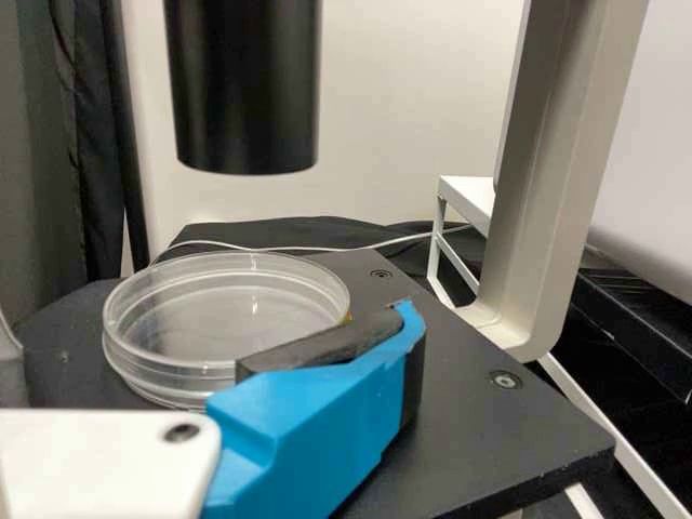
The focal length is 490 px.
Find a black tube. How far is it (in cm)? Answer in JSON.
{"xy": [243, 56], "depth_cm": 12.0}
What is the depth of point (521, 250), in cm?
20.3
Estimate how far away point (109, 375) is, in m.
0.16
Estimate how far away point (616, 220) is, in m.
0.28
